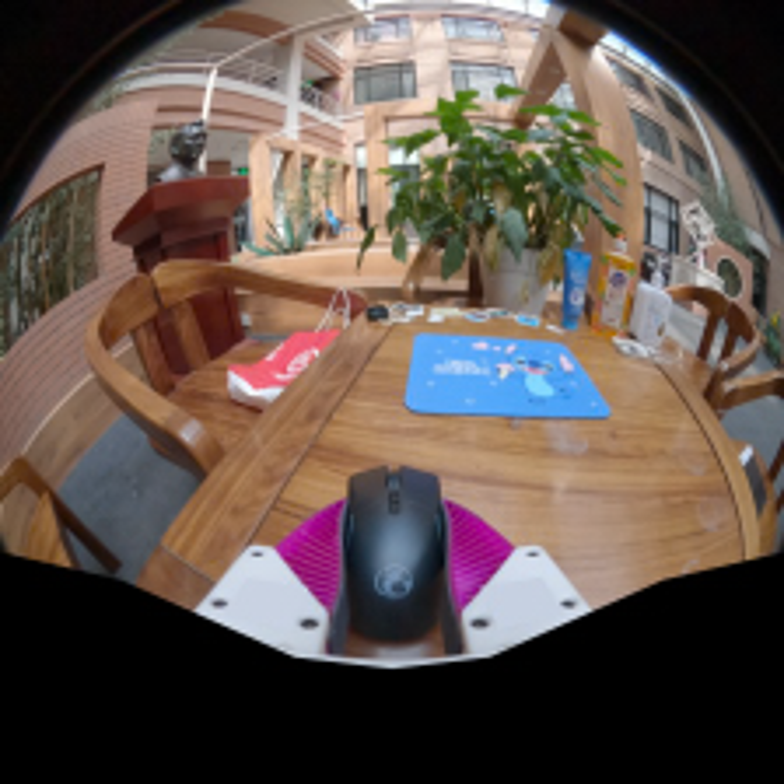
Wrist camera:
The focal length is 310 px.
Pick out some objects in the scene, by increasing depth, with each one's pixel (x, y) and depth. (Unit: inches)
wooden chair: [194, 421], 13.8 in
blue mouse pad: [498, 376], 15.0 in
yellow bottle: [617, 274], 17.1 in
blue tube: [575, 264], 18.5 in
red and white bag: [260, 383], 23.9 in
green potted plant: [505, 204], 30.7 in
red wooden podium: [194, 218], 41.8 in
green potted plant: [302, 218], 205.0 in

